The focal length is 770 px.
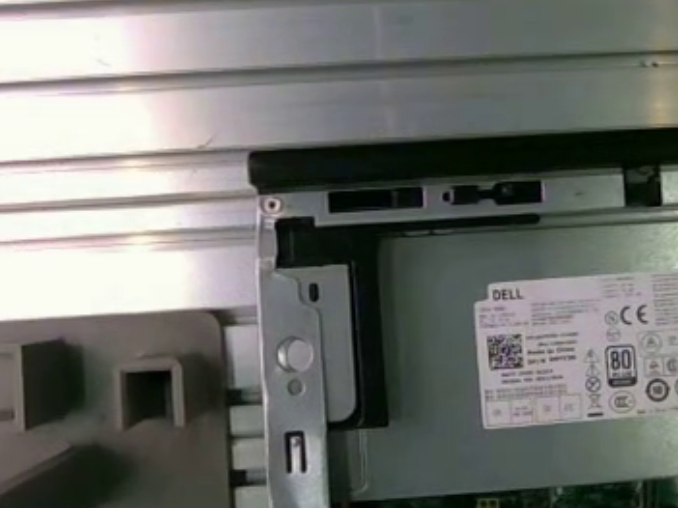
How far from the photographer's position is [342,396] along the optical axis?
211mm

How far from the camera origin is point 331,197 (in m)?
0.216

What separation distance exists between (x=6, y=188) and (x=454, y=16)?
24.3 cm

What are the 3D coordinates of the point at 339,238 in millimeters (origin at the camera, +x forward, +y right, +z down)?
(215, 0, -4)

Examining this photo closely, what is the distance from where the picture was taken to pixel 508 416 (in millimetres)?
220

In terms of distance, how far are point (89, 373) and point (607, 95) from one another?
29.5 cm

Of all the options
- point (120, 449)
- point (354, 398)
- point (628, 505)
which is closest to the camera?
point (354, 398)

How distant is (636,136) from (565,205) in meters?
0.029

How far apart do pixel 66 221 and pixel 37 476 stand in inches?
5.15

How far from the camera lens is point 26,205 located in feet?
1.295

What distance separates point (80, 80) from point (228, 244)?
113mm

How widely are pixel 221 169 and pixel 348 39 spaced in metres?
0.092

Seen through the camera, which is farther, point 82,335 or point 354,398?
point 82,335

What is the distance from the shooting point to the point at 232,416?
1.257ft

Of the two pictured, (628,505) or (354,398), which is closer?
(354,398)

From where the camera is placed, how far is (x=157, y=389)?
14.48 inches

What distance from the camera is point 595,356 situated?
0.722ft

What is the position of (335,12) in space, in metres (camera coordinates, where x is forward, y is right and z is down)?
(0.392, -0.002, -0.123)

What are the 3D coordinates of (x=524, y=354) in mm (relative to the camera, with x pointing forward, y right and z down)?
(221, 55, 30)

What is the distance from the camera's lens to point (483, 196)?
0.702ft

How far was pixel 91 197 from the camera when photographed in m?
0.393

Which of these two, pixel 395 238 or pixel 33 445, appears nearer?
pixel 395 238

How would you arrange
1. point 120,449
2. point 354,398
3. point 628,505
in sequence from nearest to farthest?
point 354,398 < point 628,505 < point 120,449
